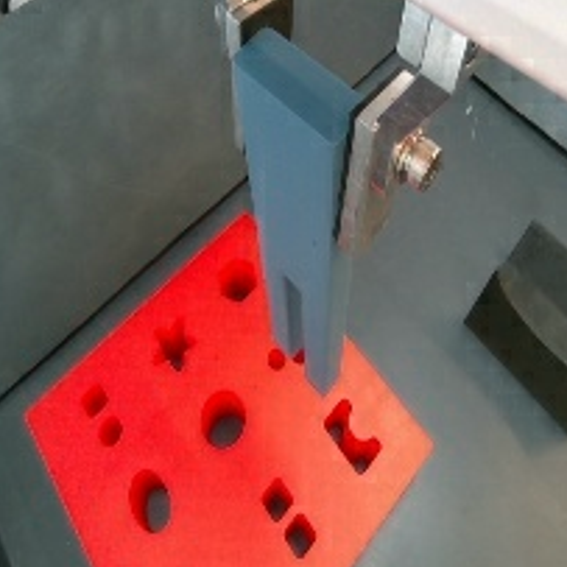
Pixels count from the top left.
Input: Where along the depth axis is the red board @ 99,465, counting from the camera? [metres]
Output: ~0.333 metres
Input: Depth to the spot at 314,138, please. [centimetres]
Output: ~11.8 centimetres
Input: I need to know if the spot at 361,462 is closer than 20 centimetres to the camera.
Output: no
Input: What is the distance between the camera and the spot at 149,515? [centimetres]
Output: ~36.3 centimetres
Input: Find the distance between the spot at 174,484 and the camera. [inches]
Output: ~12.9 inches
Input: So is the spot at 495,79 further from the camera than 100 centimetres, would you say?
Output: no
